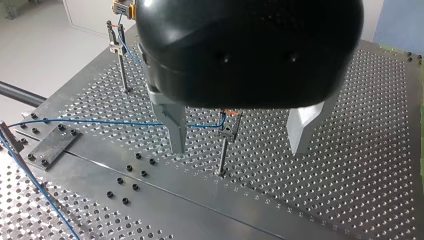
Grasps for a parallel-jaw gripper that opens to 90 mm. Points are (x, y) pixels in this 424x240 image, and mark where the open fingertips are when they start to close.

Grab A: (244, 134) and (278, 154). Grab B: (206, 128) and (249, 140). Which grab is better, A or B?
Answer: B

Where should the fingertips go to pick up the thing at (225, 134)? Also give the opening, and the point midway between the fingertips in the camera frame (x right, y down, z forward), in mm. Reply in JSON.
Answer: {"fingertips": [[213, 130], [243, 136]], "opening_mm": 52, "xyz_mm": [23, 11, 515]}

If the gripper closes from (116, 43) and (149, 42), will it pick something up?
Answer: No

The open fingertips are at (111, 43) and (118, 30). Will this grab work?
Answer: Yes

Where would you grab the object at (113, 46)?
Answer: [[97, 34], [136, 38]]

